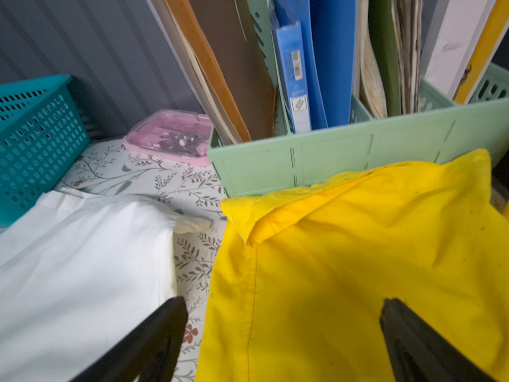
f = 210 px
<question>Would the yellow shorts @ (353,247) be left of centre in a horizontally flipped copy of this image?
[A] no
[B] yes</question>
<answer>B</answer>
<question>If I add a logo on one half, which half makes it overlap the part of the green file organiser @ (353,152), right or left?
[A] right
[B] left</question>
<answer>A</answer>
